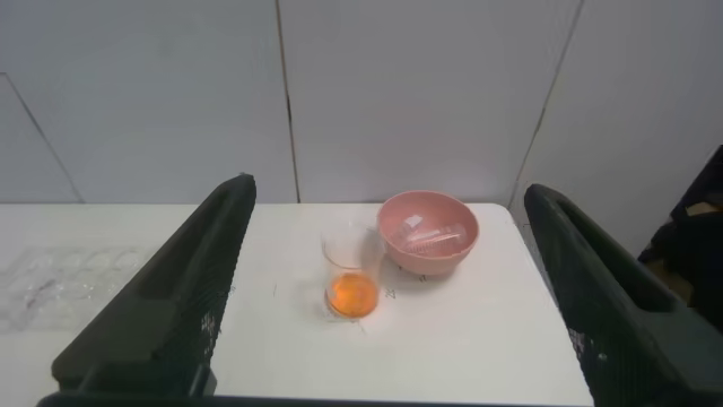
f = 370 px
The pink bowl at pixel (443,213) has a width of 14.4 cm.
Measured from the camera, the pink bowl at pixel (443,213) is 59.4 cm away.
